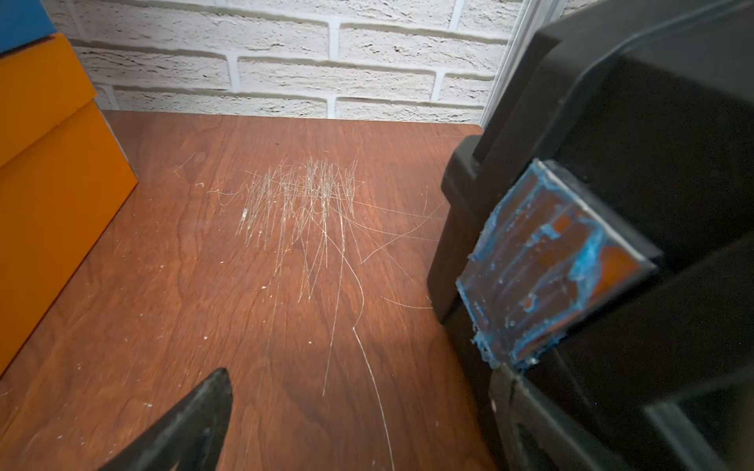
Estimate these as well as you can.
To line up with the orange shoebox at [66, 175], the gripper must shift left.
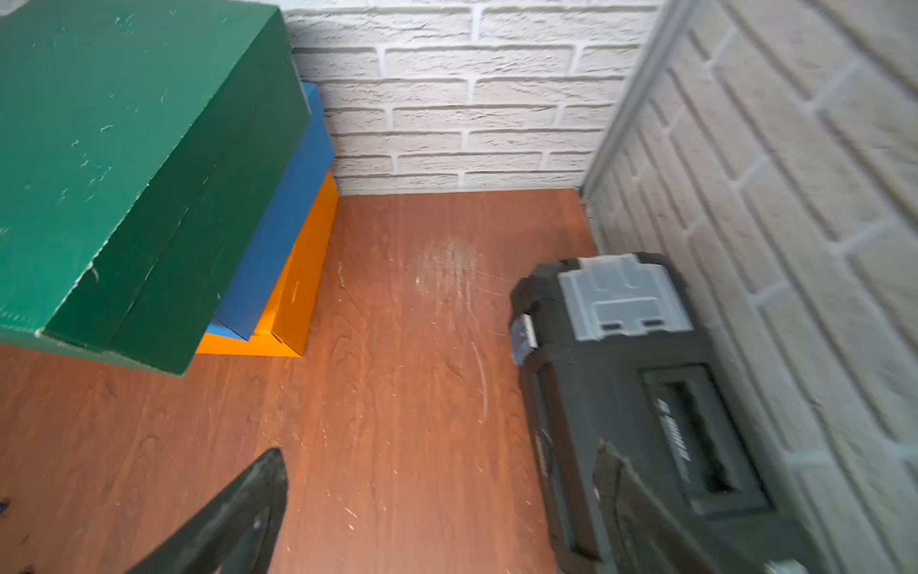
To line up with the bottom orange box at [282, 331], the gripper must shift left.
